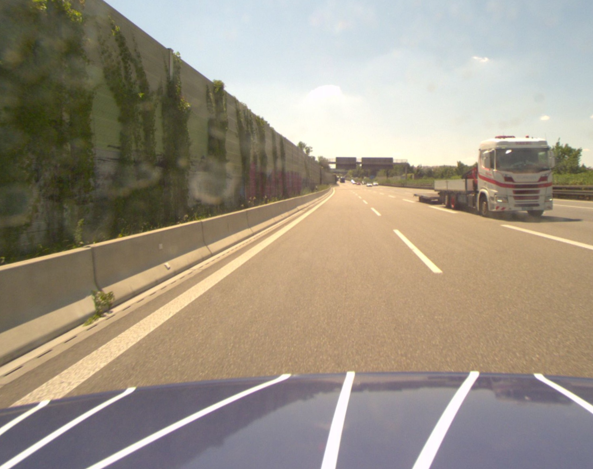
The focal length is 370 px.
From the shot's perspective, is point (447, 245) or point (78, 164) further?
point (447, 245)

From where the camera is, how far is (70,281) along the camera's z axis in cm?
497

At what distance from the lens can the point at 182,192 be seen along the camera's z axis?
11536 millimetres

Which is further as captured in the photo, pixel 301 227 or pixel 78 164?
pixel 301 227

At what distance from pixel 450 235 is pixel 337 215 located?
859cm

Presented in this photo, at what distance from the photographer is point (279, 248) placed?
402 inches

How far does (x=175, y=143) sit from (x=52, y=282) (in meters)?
7.10

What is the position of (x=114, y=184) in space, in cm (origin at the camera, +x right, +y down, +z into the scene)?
(-386, -114, 859)

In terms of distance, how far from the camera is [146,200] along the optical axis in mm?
9584

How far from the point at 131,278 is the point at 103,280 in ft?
2.01

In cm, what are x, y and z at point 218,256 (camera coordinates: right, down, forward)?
(-175, 46, 918)

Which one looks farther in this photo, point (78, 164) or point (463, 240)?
point (463, 240)

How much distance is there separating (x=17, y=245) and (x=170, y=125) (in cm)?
539

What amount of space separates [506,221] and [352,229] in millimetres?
6826

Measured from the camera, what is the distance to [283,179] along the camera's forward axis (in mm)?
28717

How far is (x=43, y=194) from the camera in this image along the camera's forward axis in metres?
6.83

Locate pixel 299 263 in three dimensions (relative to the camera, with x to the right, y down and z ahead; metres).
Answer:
(0.14, 0.60, 8.19)

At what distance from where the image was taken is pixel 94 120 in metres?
7.93

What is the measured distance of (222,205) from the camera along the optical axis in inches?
604

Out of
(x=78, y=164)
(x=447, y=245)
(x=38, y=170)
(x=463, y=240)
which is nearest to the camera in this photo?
(x=38, y=170)

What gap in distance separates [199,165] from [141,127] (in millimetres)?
3612

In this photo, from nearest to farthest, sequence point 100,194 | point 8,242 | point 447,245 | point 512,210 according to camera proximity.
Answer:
point 8,242, point 100,194, point 447,245, point 512,210

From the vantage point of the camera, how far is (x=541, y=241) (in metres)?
9.47
